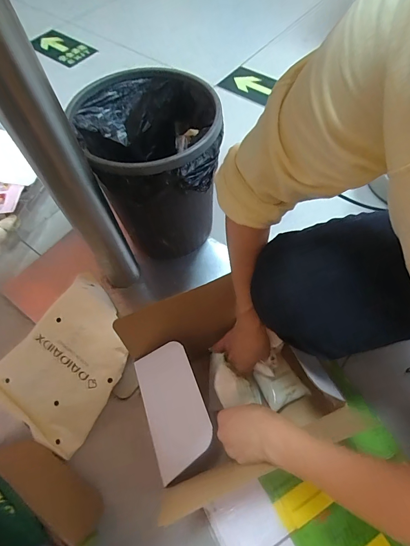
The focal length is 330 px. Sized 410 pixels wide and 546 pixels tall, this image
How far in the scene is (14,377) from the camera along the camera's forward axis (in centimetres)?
65.7

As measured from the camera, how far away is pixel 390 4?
0.178 m

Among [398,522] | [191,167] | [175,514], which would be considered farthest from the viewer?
[191,167]

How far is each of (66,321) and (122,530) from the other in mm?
379

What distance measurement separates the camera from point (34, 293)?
2.593 ft

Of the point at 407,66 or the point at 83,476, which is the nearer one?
the point at 407,66

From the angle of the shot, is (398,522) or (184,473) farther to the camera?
(184,473)

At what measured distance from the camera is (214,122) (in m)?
0.562

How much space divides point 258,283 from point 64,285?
605 mm

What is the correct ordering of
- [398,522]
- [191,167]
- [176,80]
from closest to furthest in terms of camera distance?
[398,522], [191,167], [176,80]

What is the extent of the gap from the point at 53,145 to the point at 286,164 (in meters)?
0.335

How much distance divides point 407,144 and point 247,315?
1.027 ft

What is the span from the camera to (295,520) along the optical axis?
1.639 feet

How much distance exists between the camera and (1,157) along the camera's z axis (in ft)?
3.111

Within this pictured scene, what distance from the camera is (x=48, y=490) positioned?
544 millimetres

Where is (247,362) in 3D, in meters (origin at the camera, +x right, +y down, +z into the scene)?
(0.070, 0.145, 0.524)

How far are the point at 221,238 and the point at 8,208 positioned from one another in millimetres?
524

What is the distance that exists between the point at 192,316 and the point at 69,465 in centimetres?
35.2

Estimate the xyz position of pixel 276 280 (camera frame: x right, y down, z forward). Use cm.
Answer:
(7.8, 0.9, 35.4)

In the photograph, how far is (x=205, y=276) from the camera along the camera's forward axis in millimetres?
778

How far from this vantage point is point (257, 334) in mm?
493

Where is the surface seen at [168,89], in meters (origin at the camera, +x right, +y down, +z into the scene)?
(-0.072, -0.365, 0.658)

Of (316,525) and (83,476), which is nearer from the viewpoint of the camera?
(316,525)
